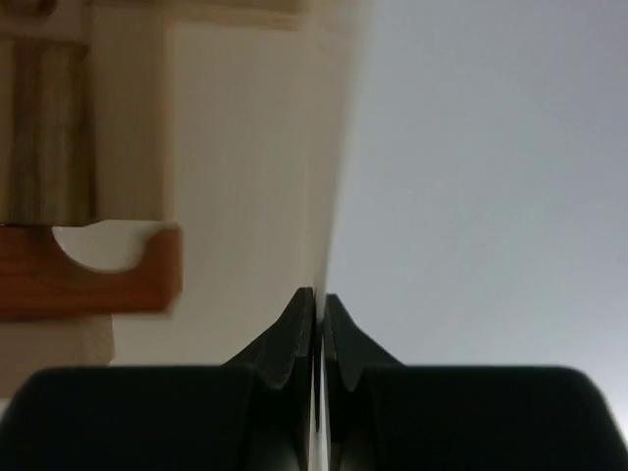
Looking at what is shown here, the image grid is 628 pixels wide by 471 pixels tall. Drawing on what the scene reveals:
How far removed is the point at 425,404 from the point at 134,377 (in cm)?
2.5

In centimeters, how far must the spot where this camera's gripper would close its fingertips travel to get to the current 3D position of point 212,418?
11.9

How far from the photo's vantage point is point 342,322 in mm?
103

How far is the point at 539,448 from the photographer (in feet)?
0.094

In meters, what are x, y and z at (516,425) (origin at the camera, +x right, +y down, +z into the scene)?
(0.015, 0.014, 0.030)

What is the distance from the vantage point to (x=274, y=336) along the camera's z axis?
96 millimetres

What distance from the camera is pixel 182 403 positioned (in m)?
0.031

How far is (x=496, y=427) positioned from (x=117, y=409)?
30mm

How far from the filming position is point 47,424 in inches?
1.18

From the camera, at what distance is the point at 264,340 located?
91 mm

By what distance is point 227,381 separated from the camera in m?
0.033

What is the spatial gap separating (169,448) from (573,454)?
0.030 m

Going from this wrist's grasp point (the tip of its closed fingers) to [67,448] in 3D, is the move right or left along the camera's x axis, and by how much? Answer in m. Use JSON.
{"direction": "left", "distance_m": 0.016}

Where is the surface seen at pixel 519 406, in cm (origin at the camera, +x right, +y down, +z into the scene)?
(1.6, 1.3, 3.1)

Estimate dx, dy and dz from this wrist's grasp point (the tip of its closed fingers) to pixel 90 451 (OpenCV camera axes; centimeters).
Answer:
(-1.5, -0.6, -12.0)

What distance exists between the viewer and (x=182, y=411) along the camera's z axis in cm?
3.0

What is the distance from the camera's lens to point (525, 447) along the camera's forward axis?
2.9 centimetres

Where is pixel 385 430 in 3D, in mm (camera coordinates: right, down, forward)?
(5, 15, 30)
